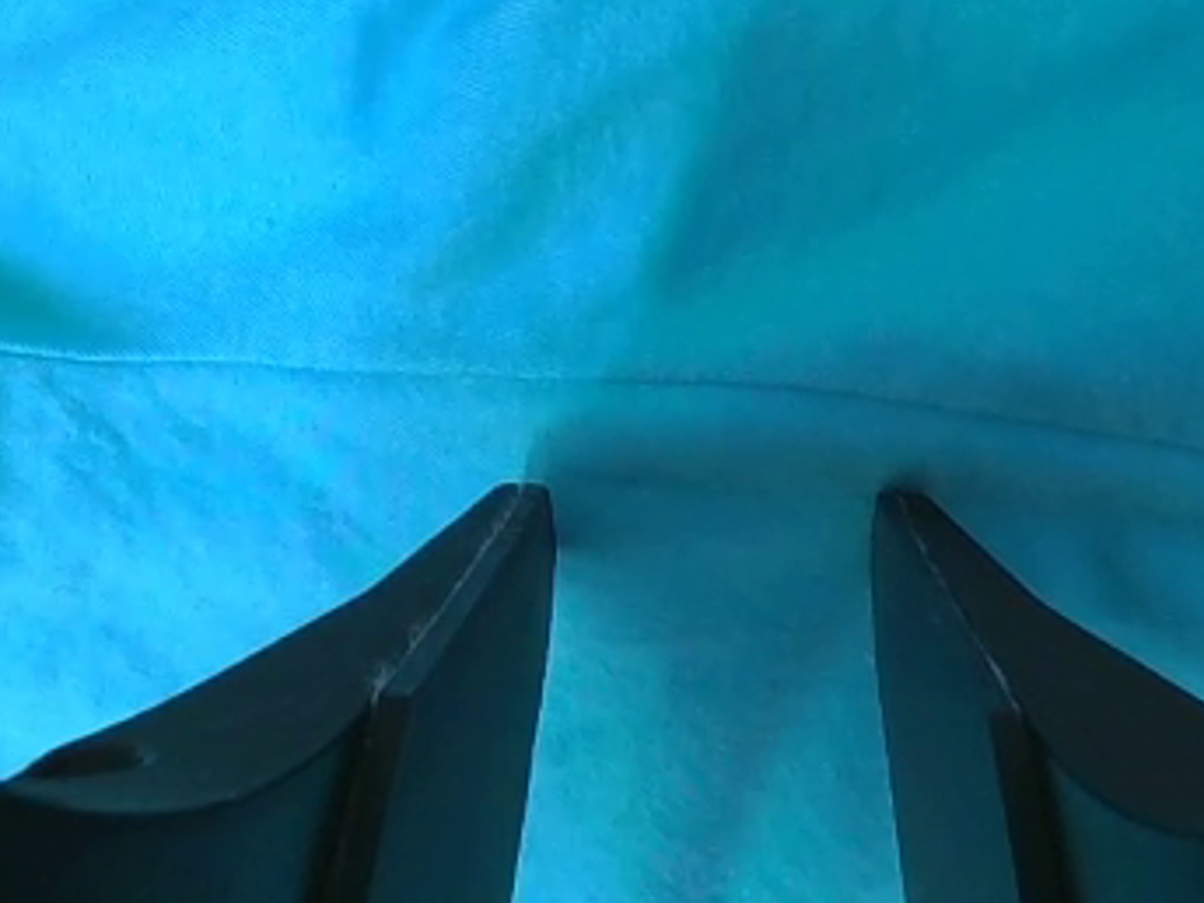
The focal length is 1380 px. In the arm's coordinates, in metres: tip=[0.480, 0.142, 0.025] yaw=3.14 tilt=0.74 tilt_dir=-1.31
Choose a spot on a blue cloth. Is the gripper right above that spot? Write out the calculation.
Blue cloth: at (183, 145)
Going straight down, the gripper lands at: (713, 510)
Gap right in the picture ≈ -0.062 m
Gap up in the picture ≈ 0.040 m
Picture right, in the arm's axes = (cos(yaw), sin(yaw)) = (cos(3.14), sin(3.14)) = (-1.000, 0.002)
Picture up, in the arm's axes = (-sin(yaw), cos(yaw)) = (-0.002, -1.000)
Move = gap right · picture right + gap up · picture up = -0.062 · (-1.000, 0.002) + 0.040 · (-0.002, -1.000) = (0.062, -0.040) m
New position = tip + move = (0.480, 0.142) + (0.062, -0.040) = (0.542, 0.102) m
Length of the move = √(0.062² + (-0.040)²) = 0.074 m
Lined up (within 0.02 m)? 0.074 ≥ 0.02, so no
